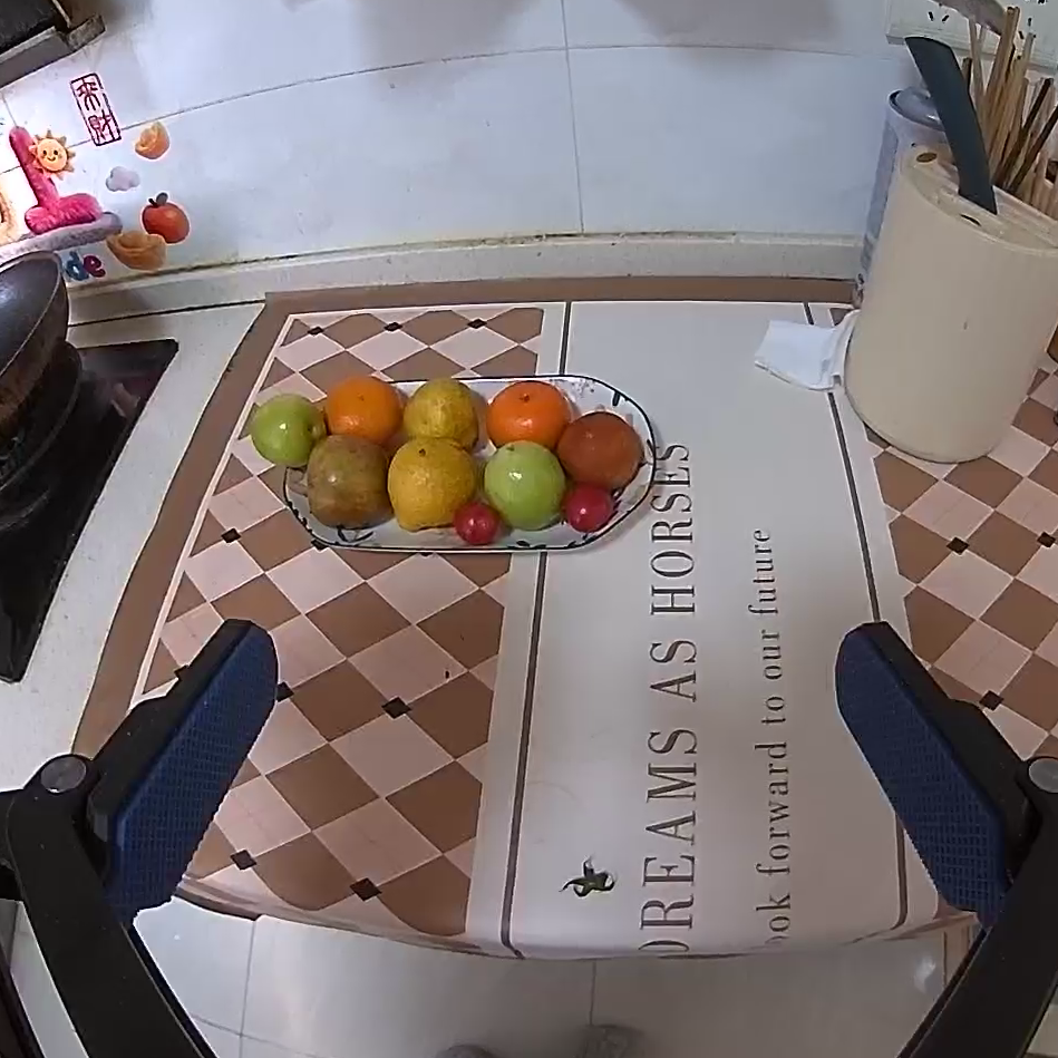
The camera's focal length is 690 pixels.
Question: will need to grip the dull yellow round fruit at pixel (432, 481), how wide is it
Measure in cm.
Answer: ~5.8 centimeters

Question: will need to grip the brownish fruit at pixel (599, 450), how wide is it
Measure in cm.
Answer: ~5.4 centimeters

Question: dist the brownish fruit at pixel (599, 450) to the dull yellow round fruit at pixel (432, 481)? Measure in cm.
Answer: ~11.1 centimeters

